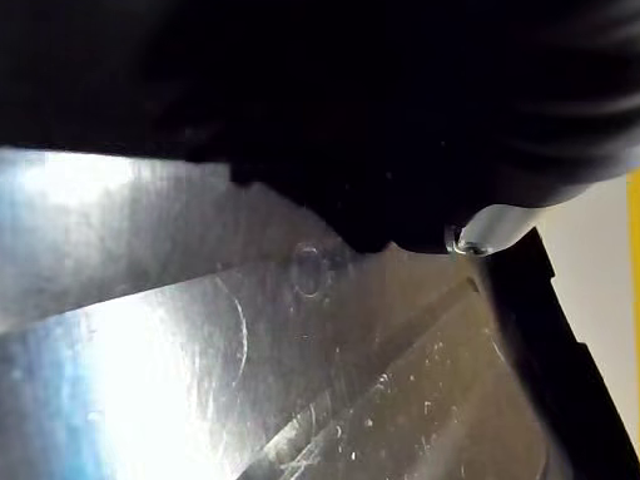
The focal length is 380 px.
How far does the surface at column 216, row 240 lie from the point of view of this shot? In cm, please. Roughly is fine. 7 cm.
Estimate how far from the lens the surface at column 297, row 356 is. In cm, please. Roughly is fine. 8 cm.
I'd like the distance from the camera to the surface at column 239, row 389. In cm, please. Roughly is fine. 7 cm.
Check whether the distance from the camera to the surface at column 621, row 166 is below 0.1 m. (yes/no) Yes.
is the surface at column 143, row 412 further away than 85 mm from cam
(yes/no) No.
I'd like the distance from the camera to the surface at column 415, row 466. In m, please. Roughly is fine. 0.11 m.
